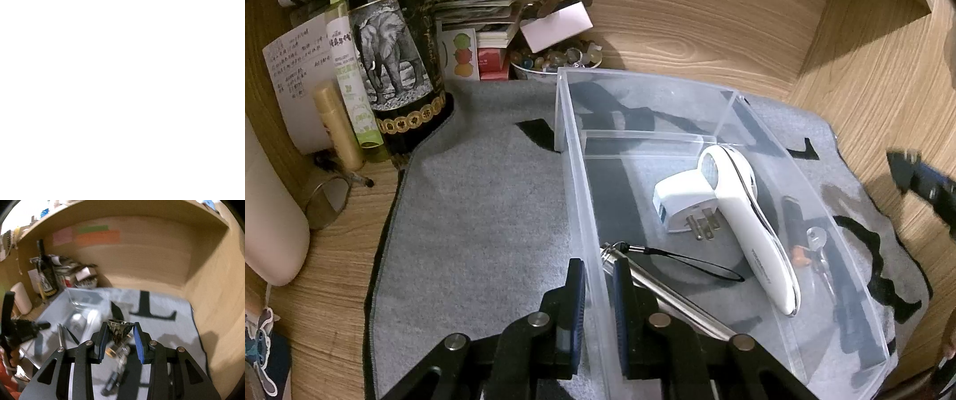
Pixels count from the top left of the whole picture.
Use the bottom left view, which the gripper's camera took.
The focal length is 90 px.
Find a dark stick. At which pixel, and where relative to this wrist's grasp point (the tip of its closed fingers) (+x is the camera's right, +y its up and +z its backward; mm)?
[112,383], offset (-15, -117, -2)

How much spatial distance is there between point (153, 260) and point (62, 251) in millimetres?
459

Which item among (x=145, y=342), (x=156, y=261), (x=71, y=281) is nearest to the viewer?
(x=145, y=342)

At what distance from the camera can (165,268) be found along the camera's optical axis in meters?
0.357

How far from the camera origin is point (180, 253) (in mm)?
297

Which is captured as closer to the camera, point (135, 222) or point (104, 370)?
point (104, 370)

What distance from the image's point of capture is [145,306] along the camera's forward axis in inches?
13.14

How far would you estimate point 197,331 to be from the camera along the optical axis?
22.4 cm

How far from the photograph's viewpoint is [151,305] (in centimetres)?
33.8

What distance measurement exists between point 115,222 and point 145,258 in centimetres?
19.7

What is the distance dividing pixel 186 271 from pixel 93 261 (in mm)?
437

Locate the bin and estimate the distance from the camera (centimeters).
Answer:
[85,298], 30.2 centimeters

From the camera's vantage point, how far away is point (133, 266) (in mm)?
387

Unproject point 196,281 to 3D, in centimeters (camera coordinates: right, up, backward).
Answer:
(28.7, 7.7, -26.1)

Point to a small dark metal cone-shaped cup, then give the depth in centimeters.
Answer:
[119,329], 10.5 centimeters

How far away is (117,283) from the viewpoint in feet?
1.481

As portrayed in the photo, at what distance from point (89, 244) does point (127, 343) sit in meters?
0.417

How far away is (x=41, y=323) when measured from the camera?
0.586 ft

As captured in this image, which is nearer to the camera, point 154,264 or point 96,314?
point 96,314

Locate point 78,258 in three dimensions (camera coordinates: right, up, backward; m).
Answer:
(-0.210, 0.217, -0.405)
